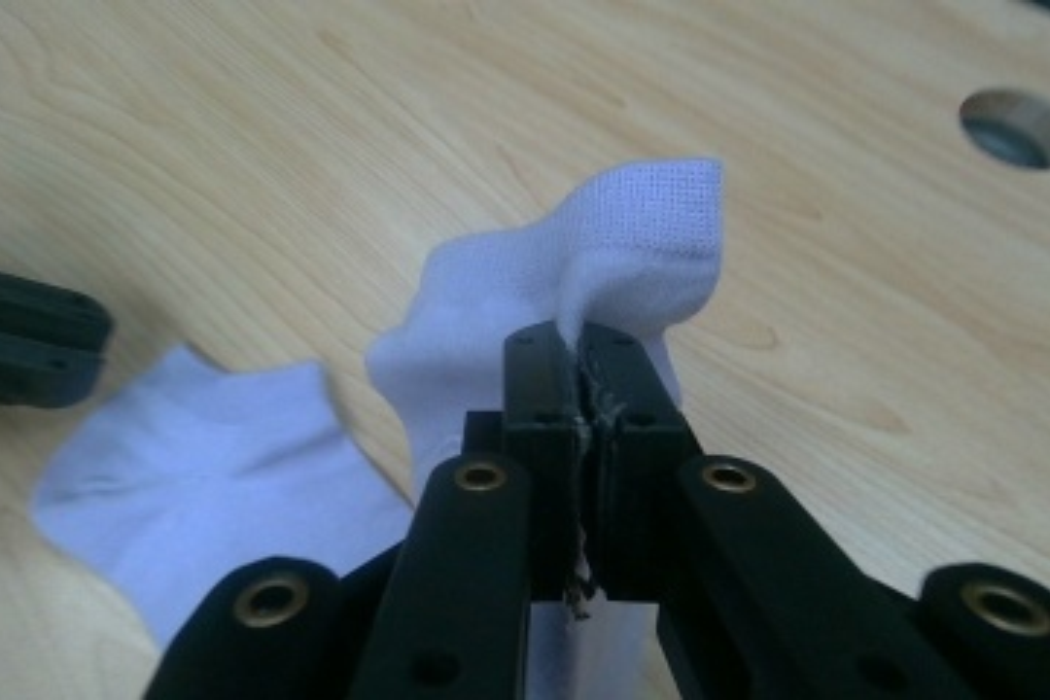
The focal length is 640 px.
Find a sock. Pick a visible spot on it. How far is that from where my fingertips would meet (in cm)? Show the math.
Where the fingertips would meet: at (553, 386), depth ≈ 11.2 cm
Sock: at (211, 476), depth ≈ 20.7 cm
Forward = object depth - fingertip depth = 20.7 - 11.2 = 9.5 cm
Right of the fingertips ≈ -10.5 cm
Down from the fingertips ≈ 3.5 cm
Total distance = √(forward² + right² + down²) = √(9.5² + (-10.5)² + 3.5²) = 14.6 cm
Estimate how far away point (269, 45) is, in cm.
30.7
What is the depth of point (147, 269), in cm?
25.0
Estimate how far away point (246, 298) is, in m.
0.243
